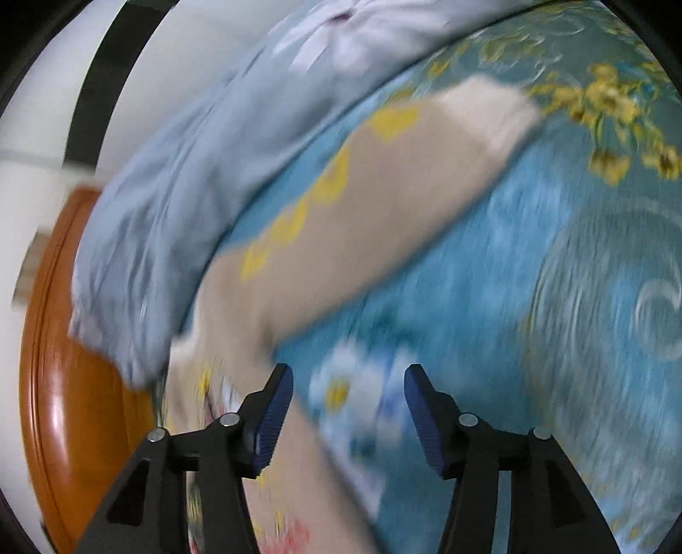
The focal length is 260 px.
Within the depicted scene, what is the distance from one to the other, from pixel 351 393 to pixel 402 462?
0.06 m

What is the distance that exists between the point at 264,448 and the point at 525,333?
0.12 meters

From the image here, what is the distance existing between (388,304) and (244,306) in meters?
0.15

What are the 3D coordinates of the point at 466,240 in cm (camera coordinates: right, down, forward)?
(6.7, -3.2, 13.2)

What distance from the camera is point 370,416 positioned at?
0.16 metres

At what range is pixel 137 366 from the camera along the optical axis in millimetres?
540

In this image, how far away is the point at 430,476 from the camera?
0.12m

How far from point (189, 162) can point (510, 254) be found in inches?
15.33

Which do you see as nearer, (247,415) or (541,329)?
(247,415)

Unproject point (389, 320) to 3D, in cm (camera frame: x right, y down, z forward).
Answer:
(2.7, 1.4, 15.9)

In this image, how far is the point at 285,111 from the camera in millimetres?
232

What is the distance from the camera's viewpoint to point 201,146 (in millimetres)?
276

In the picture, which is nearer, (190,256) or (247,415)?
(247,415)

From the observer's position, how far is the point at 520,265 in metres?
0.11

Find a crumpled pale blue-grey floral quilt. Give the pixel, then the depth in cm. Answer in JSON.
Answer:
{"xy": [205, 171], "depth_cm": 29.3}

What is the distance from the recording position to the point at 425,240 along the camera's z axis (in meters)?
0.15

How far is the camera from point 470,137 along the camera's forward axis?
12.3cm

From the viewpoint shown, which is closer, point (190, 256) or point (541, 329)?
point (541, 329)

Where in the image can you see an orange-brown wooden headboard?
(72, 384)
